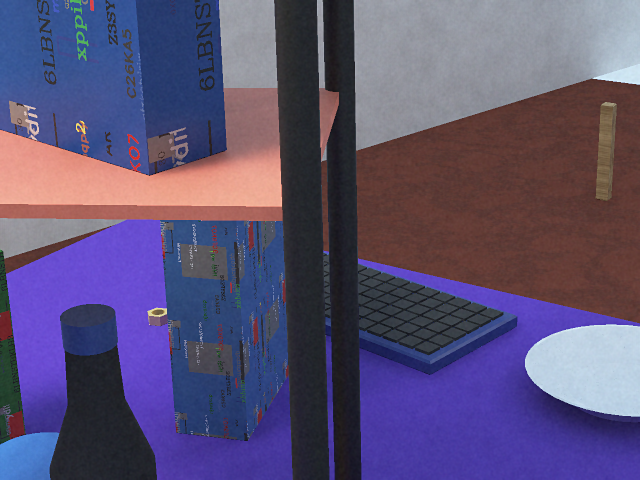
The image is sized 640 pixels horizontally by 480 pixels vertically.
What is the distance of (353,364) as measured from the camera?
875mm

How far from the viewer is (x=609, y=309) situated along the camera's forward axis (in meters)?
3.350

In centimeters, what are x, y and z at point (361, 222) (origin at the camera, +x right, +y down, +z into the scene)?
(12.7, -5.4, 398.5)

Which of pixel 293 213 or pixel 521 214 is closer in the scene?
pixel 293 213

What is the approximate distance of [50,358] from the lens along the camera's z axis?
1.195 meters

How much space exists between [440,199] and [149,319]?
9.726 feet

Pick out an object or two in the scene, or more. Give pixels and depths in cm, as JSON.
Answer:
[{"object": "nut", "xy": [157, 317], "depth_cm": 125.1}]

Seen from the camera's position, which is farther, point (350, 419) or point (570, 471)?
point (570, 471)

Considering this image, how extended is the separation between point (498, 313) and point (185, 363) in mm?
333

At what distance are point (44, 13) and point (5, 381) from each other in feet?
1.324

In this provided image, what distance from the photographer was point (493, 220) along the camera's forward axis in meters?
3.972

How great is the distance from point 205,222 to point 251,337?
109mm

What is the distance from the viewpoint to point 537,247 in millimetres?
3758

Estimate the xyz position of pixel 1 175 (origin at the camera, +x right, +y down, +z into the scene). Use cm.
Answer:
(-16.4, -3.3, 66.8)

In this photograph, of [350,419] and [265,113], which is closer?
[265,113]

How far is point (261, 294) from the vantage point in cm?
105.3

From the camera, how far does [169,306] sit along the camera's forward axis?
3.344 ft

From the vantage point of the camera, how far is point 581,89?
5357mm
